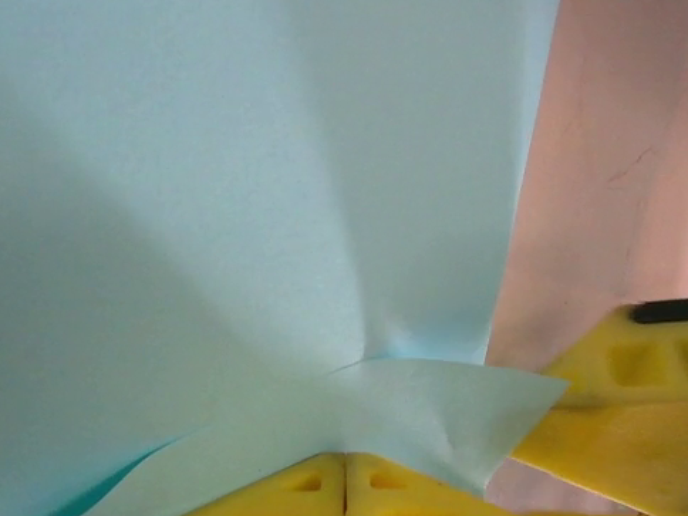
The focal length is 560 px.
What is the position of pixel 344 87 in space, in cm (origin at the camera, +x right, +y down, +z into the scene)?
(0.0, -2.2, 7.3)

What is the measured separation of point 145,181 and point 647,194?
185 mm

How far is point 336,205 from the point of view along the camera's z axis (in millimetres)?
76

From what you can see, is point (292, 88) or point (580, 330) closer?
point (292, 88)

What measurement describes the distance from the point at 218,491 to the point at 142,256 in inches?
1.40

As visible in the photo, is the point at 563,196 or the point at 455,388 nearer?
the point at 455,388

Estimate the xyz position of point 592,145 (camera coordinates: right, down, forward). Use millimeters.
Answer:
(63, -28, 143)

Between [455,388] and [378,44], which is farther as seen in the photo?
[455,388]

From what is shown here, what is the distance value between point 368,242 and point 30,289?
47 mm

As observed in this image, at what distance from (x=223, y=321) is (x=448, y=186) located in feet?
0.156

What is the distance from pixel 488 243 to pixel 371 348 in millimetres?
36

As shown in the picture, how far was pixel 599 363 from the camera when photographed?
0.366ft

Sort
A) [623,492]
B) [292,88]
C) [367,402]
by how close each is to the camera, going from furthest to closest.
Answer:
[623,492], [367,402], [292,88]

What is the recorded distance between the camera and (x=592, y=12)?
0.407ft

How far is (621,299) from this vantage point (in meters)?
0.201

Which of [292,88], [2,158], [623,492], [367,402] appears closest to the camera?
[2,158]

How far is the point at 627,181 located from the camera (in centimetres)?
17.2

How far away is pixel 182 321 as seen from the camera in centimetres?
6.2

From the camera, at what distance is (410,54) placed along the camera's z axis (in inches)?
3.20

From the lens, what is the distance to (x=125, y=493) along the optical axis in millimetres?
62

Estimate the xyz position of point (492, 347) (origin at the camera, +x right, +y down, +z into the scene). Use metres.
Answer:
(0.034, 0.021, 0.129)

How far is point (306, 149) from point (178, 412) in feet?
0.116

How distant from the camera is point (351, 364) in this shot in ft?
0.289
